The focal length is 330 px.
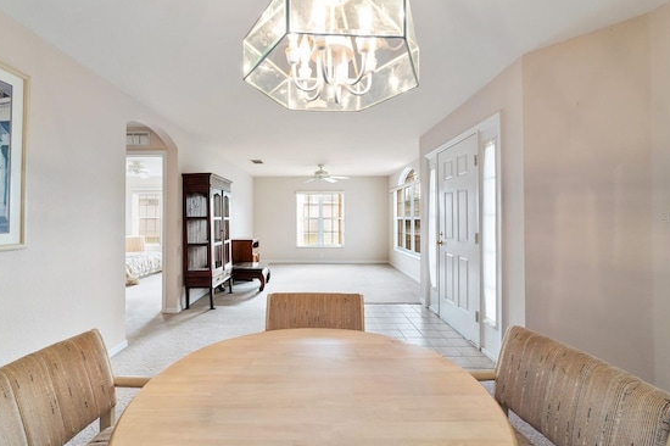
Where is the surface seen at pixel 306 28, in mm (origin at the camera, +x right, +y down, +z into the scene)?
(-83, -540, 915)

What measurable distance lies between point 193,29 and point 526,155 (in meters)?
2.34

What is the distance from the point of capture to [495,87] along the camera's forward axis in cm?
279

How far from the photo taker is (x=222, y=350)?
1237 millimetres

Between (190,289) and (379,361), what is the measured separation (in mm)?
3869

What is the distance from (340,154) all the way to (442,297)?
9.72 feet

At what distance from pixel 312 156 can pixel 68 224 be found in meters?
4.15

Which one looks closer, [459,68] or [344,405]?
[344,405]

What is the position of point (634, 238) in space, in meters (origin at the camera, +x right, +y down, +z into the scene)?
(1.80, 0.09, 2.14)

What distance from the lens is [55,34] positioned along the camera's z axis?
1.97 metres

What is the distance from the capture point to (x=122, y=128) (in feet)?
9.45

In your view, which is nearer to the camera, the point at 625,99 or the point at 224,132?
the point at 625,99

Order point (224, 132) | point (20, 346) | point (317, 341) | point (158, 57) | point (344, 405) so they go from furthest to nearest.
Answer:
1. point (224, 132)
2. point (158, 57)
3. point (20, 346)
4. point (317, 341)
5. point (344, 405)

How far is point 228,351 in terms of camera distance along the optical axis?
123 centimetres

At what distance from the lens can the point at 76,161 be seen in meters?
2.32

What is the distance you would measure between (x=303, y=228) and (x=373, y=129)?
16.5ft

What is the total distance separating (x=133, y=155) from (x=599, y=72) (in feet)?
15.3

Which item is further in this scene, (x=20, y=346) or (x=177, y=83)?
(x=177, y=83)

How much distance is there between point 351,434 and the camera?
30.2 inches

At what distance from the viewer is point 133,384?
3.92ft

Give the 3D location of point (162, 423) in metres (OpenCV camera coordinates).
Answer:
(-0.41, 0.48, 0.78)

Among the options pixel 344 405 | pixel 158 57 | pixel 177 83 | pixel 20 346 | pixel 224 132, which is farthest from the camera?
pixel 224 132

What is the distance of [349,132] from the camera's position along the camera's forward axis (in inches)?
171
